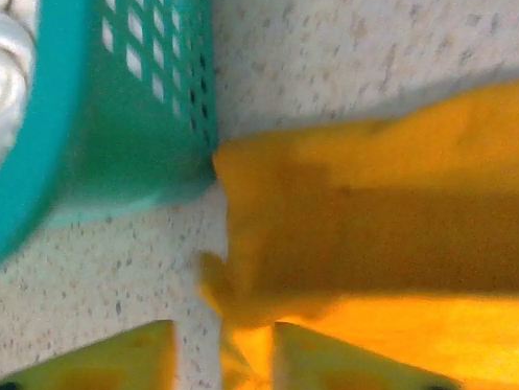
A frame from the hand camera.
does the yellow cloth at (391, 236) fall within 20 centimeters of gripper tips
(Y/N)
Y
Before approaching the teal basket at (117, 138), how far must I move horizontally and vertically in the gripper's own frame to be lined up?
It's 0.9 inches left and 1.7 inches up.
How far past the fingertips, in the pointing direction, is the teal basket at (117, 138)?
I'd say 0.7 inches.
